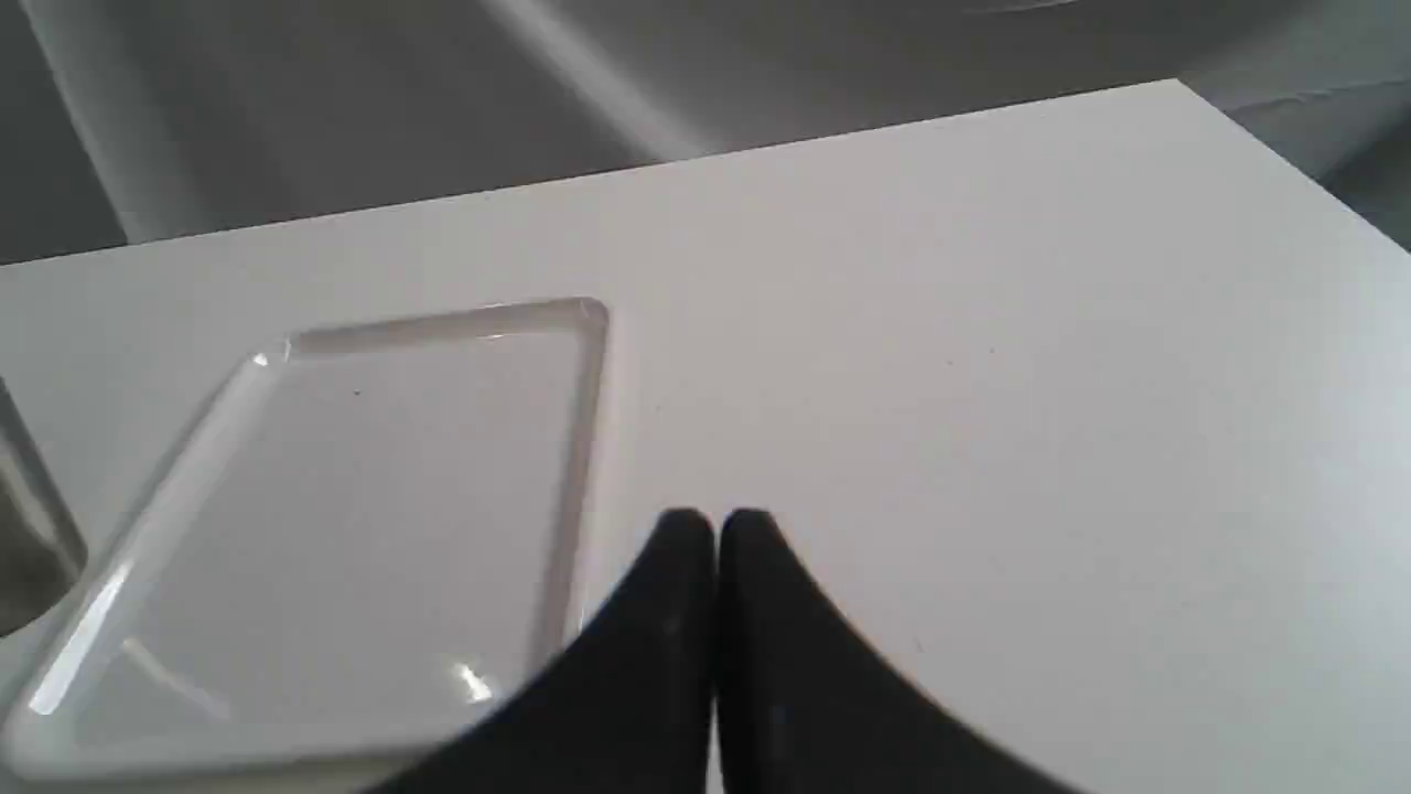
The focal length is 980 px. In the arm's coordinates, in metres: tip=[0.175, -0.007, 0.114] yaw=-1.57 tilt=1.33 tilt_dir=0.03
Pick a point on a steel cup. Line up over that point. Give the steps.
Steel cup: at (28, 551)
Where the gripper would land: below the picture
Error right in the picture ≈ -0.274 m
Error up in the picture ≈ 0.177 m
Picture right, in the arm's axes = (cos(yaw), sin(yaw)) = (cos(-1.57), sin(-1.57)) = (0.001, -1.000)
Picture up, in the arm's axes = (-sin(yaw), cos(yaw)) = (1.000, 0.001)
Move = error right × picture right + error up × picture up = -0.274 × (0.001, -1.000) + 0.177 × (1.000, 0.001) = (0.177, 0.274) m
New position = tip + move = (0.175, -0.007) + (0.177, 0.274) = (0.352, 0.267) m
Length of the move = √(0.177² + 0.274²) = 0.326 m
Lined up before moving (within 0.02 m)? 0.326 ≥ 0.02, so no
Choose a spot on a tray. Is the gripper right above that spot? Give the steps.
Tray: at (353, 508)
Where the gripper would land: below the picture
Error right in the picture ≈ -0.168 m
Error up in the picture ≈ 0.216 m
Picture right, in the arm's axes = (cos(yaw), sin(yaw)) = (cos(-1.57), sin(-1.57)) = (0.001, -1.000)
Picture up, in the arm's axes = (-sin(yaw), cos(yaw)) = (1.000, 0.001)
Move = error right × picture right + error up × picture up = -0.168 × (0.001, -1.000) + 0.216 × (1.000, 0.001) = (0.216, 0.168) m
New position = tip + move = (0.175, -0.007) + (0.216, 0.168) = (0.391, 0.161) m
Length of the move = √(0.216² + 0.168²) = 0.274 m
Lined up (within 0.02 m)? 0.274 ≥ 0.02, so no
